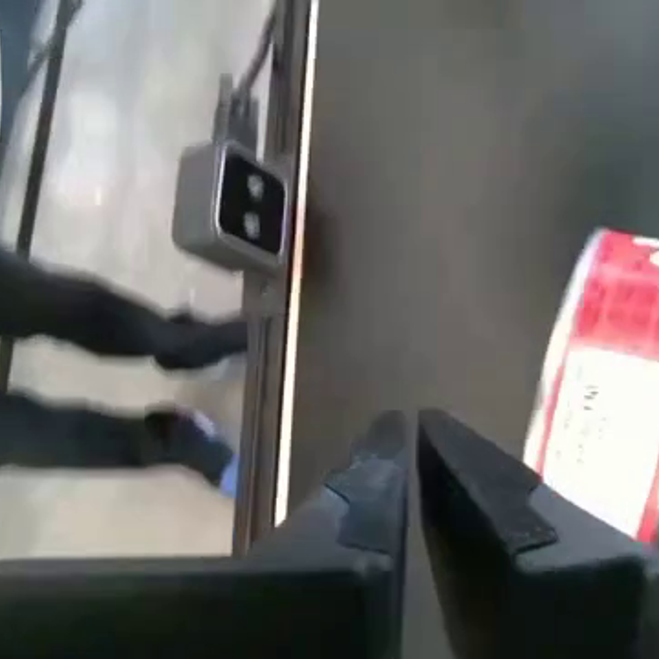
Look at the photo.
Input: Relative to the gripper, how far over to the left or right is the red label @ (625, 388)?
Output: Roughly 4.0cm to the right.
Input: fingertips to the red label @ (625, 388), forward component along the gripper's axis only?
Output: About 0.6cm.
